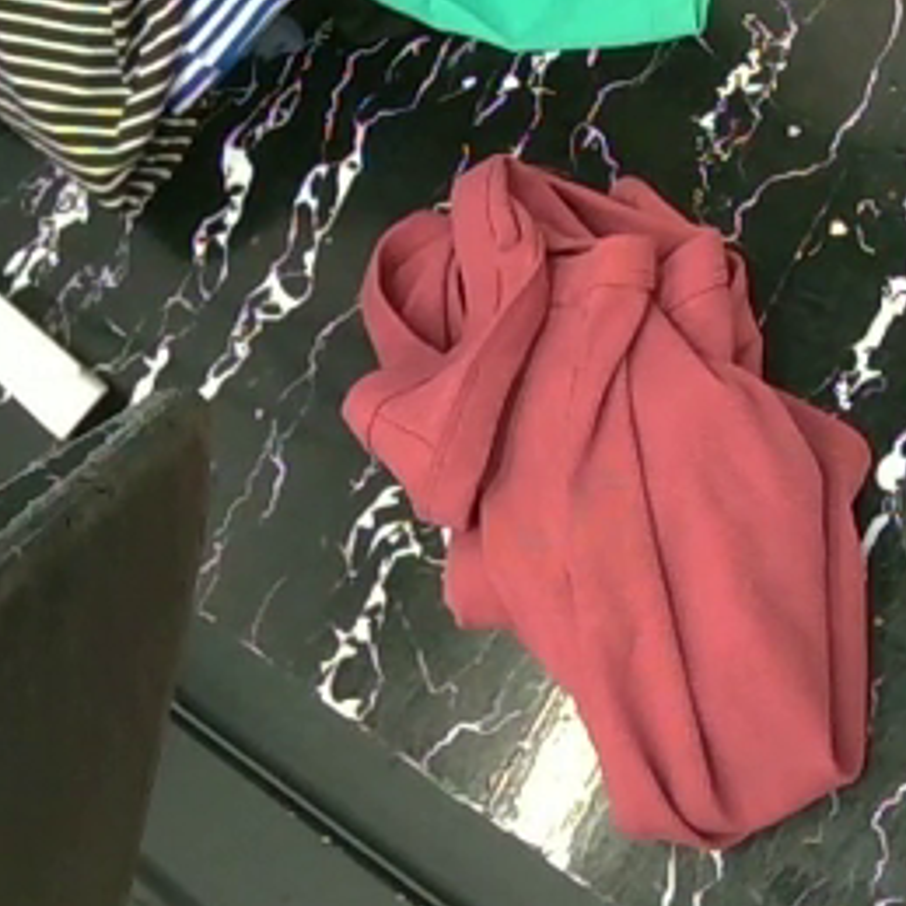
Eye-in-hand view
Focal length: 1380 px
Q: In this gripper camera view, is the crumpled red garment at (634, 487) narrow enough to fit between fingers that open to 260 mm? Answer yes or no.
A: yes
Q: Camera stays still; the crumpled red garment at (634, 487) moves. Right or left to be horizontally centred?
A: left
